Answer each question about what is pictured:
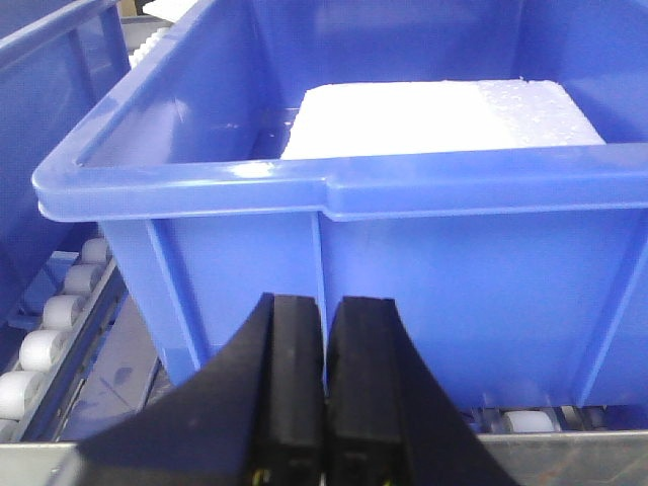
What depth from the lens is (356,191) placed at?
17.0cm

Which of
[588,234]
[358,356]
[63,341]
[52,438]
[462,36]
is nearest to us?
[358,356]

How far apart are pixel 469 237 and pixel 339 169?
0.07 m

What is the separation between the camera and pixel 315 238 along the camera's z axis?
202 millimetres

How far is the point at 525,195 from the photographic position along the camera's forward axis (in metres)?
0.17

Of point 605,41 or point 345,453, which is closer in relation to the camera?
point 345,453

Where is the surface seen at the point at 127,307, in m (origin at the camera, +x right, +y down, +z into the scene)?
(-0.121, 0.057, 0.329)

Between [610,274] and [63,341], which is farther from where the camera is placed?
[63,341]

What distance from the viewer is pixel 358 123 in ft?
1.36

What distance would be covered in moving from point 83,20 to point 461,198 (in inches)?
16.67

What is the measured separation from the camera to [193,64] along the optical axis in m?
0.35

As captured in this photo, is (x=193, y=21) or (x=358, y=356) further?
(x=193, y=21)

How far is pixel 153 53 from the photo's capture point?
31.2 centimetres

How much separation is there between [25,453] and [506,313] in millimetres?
245

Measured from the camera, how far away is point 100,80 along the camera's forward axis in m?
0.50

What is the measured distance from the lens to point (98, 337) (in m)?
0.38

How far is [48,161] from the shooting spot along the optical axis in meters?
0.20

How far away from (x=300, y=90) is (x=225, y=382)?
0.58m

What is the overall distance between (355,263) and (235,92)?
0.32 m

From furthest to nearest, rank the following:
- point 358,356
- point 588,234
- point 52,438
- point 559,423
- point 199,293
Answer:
point 52,438, point 559,423, point 199,293, point 588,234, point 358,356

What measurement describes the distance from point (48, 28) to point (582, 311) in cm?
42.1

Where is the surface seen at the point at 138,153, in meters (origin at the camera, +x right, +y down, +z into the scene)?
(-0.086, -0.033, 0.249)

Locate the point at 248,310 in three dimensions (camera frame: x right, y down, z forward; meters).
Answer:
(-0.031, 0.043, 0.240)
